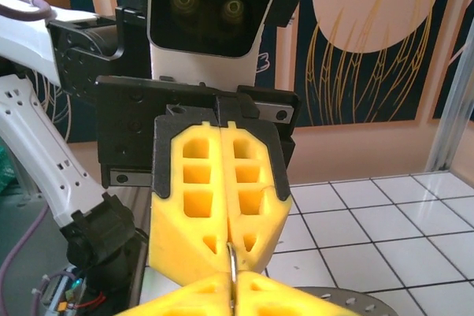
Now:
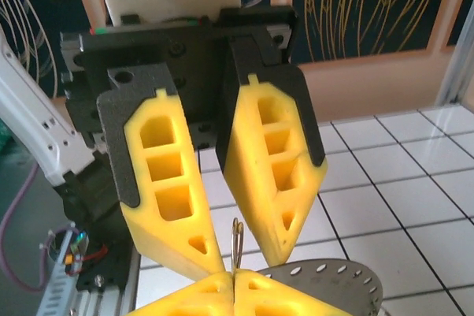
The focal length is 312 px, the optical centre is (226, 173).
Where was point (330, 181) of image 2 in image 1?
[330, 237]
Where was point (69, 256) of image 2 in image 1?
[63, 303]
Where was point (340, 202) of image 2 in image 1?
[341, 258]
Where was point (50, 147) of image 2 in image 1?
[62, 187]
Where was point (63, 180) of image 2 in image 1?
[71, 220]
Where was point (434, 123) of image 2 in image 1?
[425, 187]
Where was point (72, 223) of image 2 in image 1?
[71, 268]
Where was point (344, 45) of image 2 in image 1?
[341, 112]
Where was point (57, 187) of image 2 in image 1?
[63, 228]
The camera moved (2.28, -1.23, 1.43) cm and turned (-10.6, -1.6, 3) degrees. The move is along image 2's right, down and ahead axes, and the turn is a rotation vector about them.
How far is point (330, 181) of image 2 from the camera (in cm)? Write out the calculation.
In image 1: (330, 237)
Lens distortion: small
Corrected for the turn = (330, 237) rotated by (10.6, 1.6, -3) degrees = (339, 173)
Parallax in x = 339 - 330 = 9 px, too small to triangulate
Depth by eye ~ 55.6 cm
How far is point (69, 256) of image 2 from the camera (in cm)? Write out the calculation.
In image 1: (63, 303)
Lens distortion: small
Corrected for the turn = (63, 303) rotated by (10.6, 1.6, -3) degrees = (88, 246)
Parallax in x = 88 - 69 = 19 px
Pixels from centre = 88 - 226 = -138 px
Depth = (focal length * move right - pixels from centre * move ahead) / parallax = (312 * 2.28 - (-138) * 1.43) / 19 = (711.36 - (-197.34)) / 19 = 908.7 / 19 = 47.8 cm
